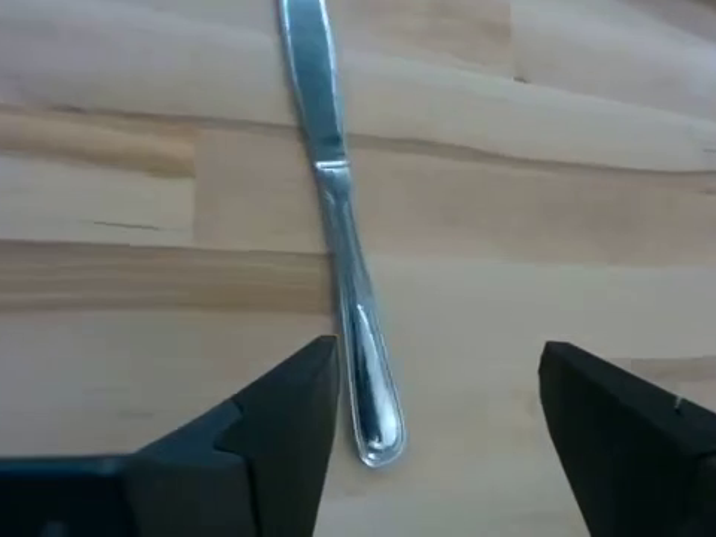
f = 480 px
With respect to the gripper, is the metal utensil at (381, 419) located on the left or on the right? left
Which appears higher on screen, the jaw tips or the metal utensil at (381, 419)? the jaw tips
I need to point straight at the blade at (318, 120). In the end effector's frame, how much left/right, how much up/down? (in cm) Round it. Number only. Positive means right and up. [-4, 5]
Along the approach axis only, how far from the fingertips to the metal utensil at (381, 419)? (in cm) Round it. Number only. 5
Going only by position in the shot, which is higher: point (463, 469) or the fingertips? the fingertips
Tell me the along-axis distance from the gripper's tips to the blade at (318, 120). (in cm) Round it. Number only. 10
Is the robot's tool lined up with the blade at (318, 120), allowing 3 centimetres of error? no
